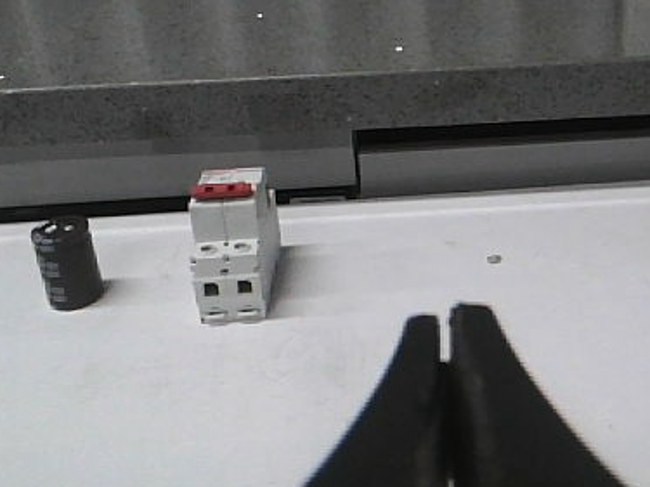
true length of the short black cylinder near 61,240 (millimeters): 52
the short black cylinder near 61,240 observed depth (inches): 18.5
